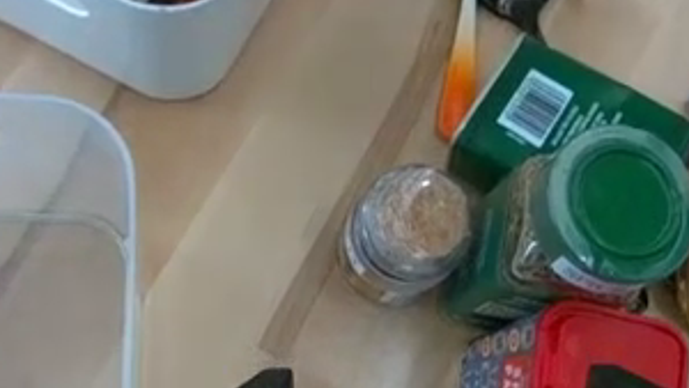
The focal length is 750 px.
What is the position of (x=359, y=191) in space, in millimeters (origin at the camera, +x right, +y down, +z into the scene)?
(6, 0, 298)

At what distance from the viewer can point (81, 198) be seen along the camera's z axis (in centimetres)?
28.2

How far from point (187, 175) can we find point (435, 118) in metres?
0.104

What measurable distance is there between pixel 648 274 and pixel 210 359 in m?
0.156

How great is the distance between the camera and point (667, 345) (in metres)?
0.212

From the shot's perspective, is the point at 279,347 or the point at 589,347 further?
the point at 279,347

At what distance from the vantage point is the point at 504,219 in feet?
0.727

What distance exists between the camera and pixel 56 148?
11.28 inches

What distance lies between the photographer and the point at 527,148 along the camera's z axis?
278mm

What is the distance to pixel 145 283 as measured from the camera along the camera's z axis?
10.86 inches

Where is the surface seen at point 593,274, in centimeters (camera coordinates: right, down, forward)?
(6.5, 2.1, 19.0)

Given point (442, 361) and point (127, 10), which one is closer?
point (127, 10)

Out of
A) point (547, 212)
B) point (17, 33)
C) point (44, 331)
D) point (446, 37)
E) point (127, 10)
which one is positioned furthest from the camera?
point (446, 37)

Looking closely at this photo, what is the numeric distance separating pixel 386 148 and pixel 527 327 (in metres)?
0.110

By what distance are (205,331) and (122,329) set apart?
0.029 meters

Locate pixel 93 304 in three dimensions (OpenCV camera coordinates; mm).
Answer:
(-91, 40, 270)

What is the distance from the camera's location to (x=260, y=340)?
0.274 meters

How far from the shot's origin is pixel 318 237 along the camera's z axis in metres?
0.290

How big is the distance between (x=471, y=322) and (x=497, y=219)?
6.0cm

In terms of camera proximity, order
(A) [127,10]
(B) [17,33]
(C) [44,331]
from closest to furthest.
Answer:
(A) [127,10] < (C) [44,331] < (B) [17,33]

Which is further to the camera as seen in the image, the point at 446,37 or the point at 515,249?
the point at 446,37

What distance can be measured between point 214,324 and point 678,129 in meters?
0.191

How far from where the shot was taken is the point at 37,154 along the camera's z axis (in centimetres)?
28.5
